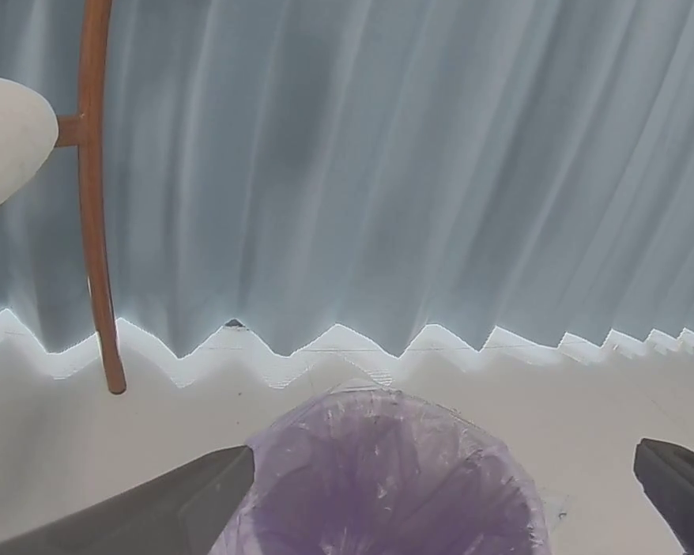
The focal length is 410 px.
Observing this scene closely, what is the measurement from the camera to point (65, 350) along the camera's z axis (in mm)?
597

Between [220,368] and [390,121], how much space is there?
49.3 centimetres

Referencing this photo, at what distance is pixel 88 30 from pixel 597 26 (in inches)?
28.73

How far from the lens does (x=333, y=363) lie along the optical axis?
0.766m

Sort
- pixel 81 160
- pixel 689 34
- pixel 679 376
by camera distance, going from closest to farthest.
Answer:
1. pixel 81 160
2. pixel 689 34
3. pixel 679 376

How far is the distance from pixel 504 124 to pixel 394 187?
0.240 meters

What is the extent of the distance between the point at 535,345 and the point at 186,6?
3.178 ft

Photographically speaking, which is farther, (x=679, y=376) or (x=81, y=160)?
(x=679, y=376)

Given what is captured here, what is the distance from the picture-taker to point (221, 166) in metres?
0.558

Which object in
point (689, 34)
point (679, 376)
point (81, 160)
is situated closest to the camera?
point (81, 160)

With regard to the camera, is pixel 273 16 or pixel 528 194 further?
pixel 528 194

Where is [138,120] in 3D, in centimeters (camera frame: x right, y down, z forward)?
(-29.6, -20.9, 53.0)

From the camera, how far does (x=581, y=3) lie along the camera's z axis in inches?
20.81

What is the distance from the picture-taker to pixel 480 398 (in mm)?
748

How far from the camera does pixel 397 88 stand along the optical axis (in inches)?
22.48

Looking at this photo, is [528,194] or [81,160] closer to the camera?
[81,160]

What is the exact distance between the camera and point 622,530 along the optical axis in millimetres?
495

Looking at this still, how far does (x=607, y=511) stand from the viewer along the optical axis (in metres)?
0.530

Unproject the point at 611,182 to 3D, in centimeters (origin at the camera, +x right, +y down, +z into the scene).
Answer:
(53.0, -19.2, 70.2)

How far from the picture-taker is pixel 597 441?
673 millimetres

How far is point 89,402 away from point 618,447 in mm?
924

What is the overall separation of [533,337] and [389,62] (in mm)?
699

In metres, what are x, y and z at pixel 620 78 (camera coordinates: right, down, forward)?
(0.486, -0.366, 0.586)
